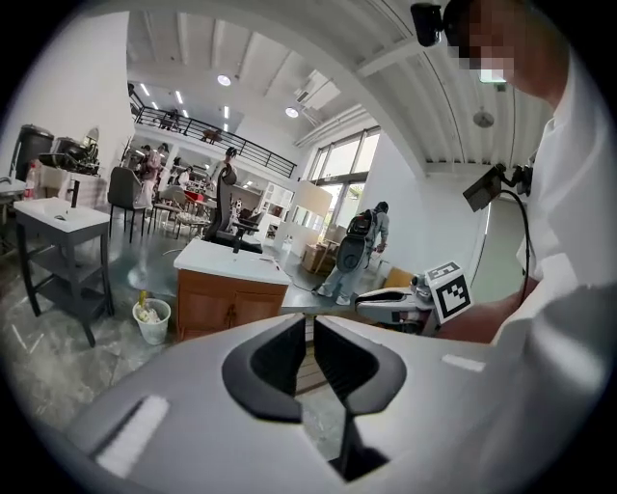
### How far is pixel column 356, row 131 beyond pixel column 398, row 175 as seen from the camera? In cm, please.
172 centimeters

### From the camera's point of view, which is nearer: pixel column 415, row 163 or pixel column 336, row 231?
pixel column 415, row 163

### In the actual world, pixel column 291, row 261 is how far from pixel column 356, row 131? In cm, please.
495 centimeters

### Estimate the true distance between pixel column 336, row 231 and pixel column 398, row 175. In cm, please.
180 centimeters

